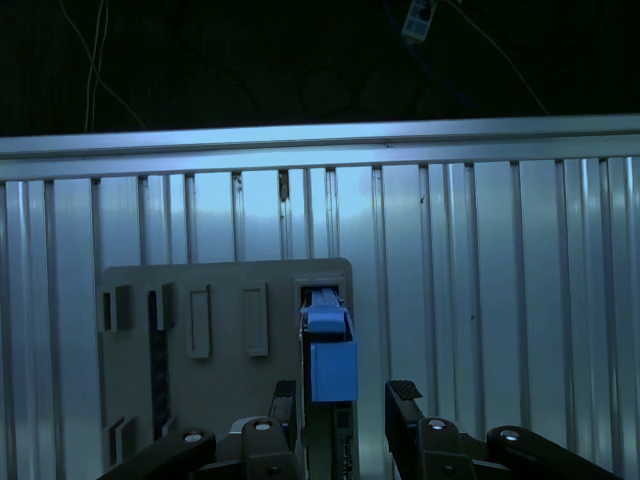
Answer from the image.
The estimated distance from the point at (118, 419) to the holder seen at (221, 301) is 0.13 meters.
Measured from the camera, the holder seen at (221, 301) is 0.33 meters away.
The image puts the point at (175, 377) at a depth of 0.33 meters.
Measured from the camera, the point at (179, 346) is 0.33 meters away.
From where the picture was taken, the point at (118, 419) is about 0.33 meters away.
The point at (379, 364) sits 0.34 meters from the camera.
